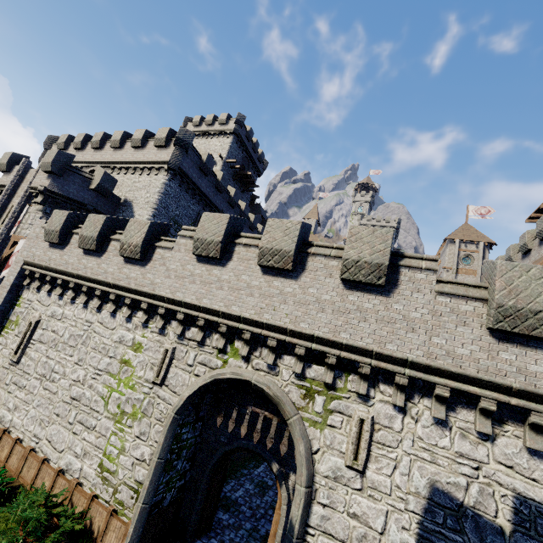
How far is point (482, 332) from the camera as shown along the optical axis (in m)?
7.26

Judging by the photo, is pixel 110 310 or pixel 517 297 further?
pixel 110 310

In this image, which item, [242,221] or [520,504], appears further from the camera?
[242,221]

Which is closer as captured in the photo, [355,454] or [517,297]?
[517,297]

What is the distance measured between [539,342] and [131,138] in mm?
31419

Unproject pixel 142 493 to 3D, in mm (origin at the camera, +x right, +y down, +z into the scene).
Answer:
(-4261, 7355, 9000)

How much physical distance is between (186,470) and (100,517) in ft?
9.77

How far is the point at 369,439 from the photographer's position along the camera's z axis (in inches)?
299

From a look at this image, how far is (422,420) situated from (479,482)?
1.65 meters

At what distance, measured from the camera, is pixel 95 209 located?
900 inches

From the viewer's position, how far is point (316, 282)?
920cm

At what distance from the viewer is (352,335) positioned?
27.1 feet

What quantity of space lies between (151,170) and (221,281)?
19.5 m

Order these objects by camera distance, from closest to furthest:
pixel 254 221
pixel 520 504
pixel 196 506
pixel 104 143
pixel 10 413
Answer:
pixel 520 504 → pixel 196 506 → pixel 10 413 → pixel 104 143 → pixel 254 221

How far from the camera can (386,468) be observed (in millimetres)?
7324

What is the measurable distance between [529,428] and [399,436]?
2991 millimetres

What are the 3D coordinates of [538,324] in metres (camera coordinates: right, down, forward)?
(6.51, 1.29, 6.63)

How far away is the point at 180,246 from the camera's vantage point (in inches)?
464

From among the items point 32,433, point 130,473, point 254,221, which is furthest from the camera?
point 254,221

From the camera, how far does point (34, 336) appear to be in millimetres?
13672

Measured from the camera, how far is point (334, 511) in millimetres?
7383

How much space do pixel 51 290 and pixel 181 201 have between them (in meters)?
14.0

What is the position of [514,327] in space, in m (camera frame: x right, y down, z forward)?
(6.10, 1.42, 6.81)
